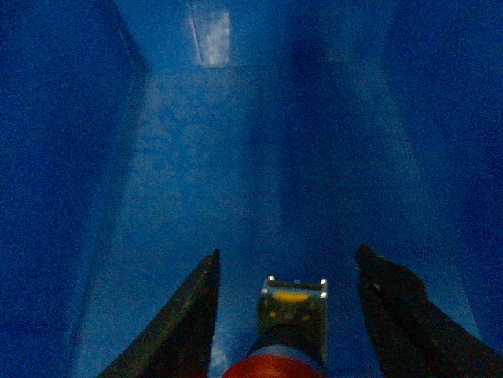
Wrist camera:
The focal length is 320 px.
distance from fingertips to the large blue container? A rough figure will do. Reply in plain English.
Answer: Approximately 0.26 m.
